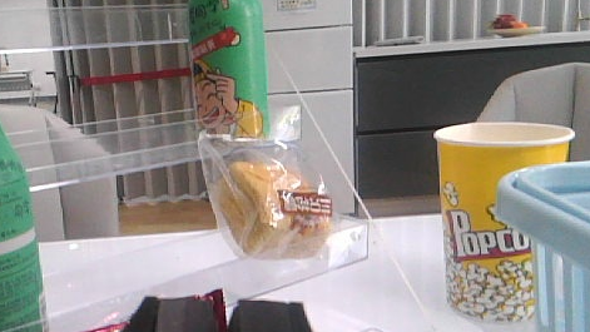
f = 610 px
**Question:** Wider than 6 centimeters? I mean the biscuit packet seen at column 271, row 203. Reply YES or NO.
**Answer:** YES.

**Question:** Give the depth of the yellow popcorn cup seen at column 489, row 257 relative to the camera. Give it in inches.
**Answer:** Maybe 22.7 inches.

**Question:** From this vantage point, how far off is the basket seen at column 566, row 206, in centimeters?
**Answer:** I'd estimate 31.2 centimeters.

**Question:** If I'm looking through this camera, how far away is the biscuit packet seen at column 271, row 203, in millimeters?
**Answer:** 457 millimeters.

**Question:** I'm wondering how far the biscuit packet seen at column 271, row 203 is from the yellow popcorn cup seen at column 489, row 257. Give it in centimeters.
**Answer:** My estimate is 24.9 centimeters.

